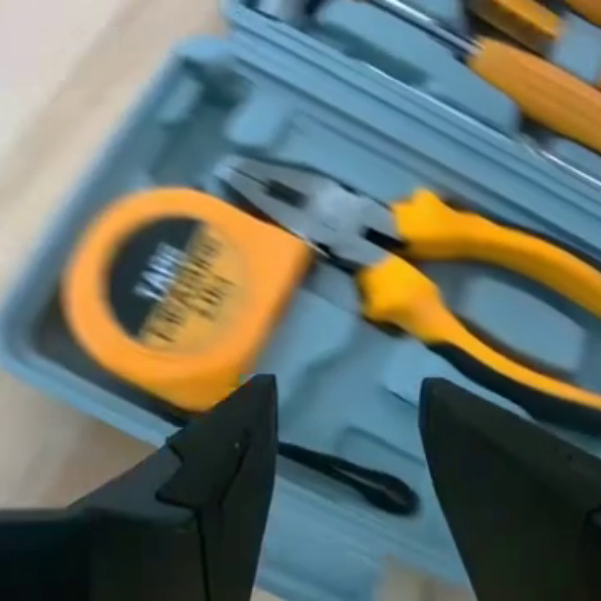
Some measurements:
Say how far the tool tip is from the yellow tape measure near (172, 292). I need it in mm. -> 65
